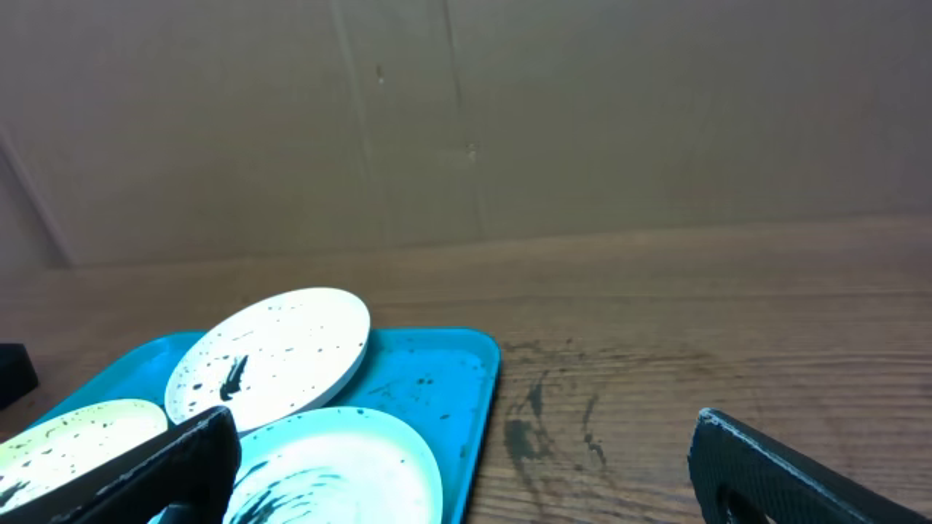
Question: In the direction the gripper is pointing, how far off is the white plate seen at (277,358)? In centimeters, please. Just the number.
Answer: 29.1

Question: Test item: indicate whether the white plate seen at (277,358) is located left or right of the gripper.
Answer: left

